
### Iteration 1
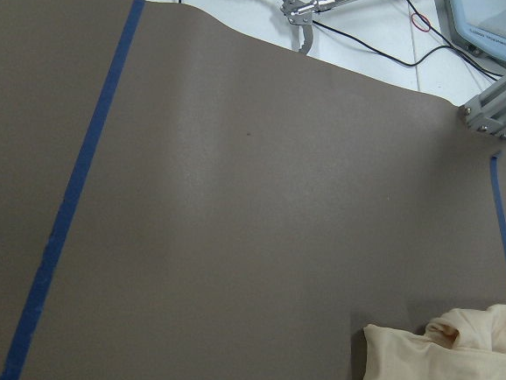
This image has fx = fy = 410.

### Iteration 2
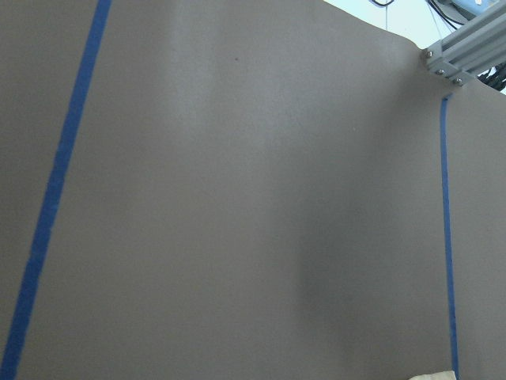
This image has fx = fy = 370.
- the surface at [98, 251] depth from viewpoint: 26.4 centimetres
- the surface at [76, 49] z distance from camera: 28.9 centimetres
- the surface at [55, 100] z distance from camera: 27.4 centimetres
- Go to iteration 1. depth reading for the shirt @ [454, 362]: 31.5 centimetres
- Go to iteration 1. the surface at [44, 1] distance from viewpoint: 34.8 centimetres
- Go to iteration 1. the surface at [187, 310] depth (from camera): 28.0 centimetres
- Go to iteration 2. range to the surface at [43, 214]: 25.5 centimetres
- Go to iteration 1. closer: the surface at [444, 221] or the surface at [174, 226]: The surface at [174, 226]
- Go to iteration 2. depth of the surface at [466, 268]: 42.1 centimetres
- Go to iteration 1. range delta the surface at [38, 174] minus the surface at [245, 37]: -12.0 centimetres
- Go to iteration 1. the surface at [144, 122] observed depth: 33.0 centimetres
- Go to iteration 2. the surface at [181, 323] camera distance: 27.7 centimetres
